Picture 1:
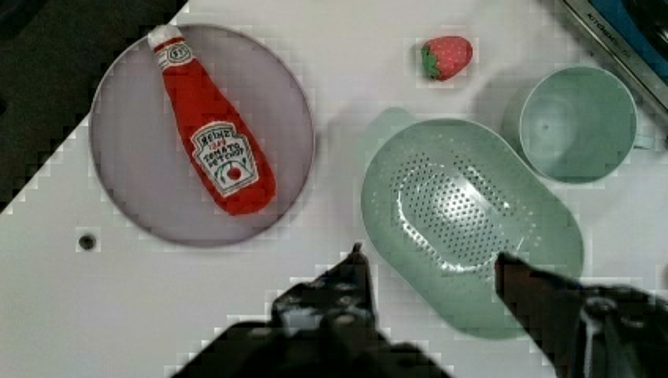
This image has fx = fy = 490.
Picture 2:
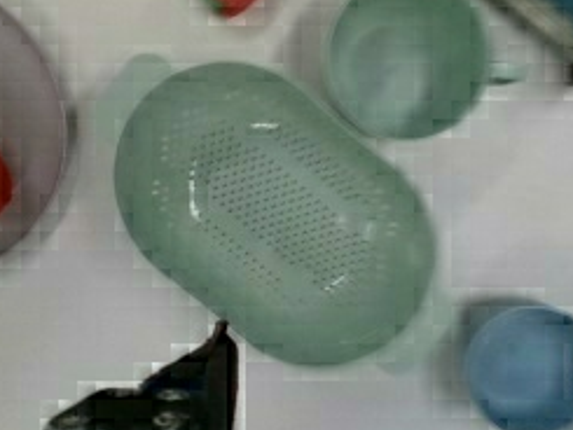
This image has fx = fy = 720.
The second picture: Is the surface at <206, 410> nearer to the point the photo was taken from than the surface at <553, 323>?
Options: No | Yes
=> Yes
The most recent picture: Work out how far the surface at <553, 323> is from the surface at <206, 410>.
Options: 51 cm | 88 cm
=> 51 cm
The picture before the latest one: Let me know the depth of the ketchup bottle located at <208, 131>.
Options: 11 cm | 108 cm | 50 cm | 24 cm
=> 50 cm
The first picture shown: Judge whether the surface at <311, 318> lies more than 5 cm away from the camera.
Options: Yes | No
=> Yes
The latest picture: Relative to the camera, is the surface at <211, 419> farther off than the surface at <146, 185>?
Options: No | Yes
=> No
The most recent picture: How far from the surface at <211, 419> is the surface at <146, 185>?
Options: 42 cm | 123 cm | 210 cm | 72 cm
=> 42 cm
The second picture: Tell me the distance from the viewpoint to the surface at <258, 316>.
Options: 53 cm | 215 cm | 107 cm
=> 53 cm
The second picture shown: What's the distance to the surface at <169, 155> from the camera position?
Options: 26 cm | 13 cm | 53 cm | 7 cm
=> 53 cm
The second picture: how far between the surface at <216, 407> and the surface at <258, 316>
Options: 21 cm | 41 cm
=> 41 cm
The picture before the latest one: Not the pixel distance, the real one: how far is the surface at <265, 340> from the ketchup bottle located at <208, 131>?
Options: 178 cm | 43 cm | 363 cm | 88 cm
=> 43 cm
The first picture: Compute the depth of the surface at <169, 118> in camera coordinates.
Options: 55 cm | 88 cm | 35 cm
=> 55 cm
